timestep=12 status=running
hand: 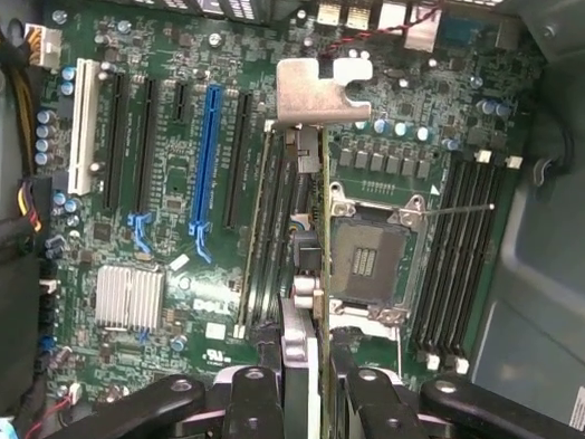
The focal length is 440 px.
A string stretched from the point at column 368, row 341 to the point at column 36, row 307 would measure 23 centimetres.
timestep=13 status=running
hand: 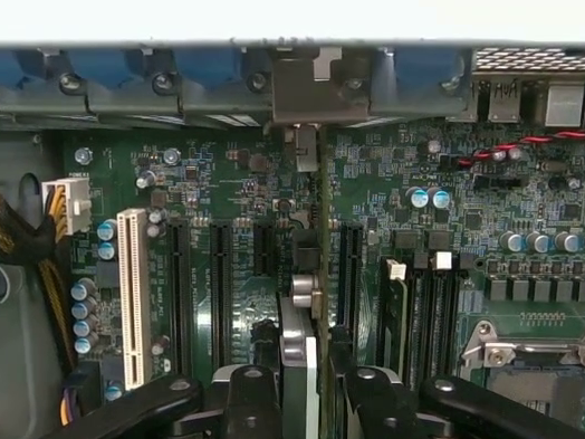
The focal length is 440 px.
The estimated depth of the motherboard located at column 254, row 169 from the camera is 20 centimetres.
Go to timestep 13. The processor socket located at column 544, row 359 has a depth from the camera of 22 centimetres.
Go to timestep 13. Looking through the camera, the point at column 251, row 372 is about 11 centimetres away.
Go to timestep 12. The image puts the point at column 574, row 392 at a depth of 23 centimetres.
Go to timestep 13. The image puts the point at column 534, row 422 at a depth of 9 centimetres.
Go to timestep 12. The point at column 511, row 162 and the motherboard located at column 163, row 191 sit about 22 centimetres from each other.
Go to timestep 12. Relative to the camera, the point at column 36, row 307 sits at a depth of 28 centimetres.
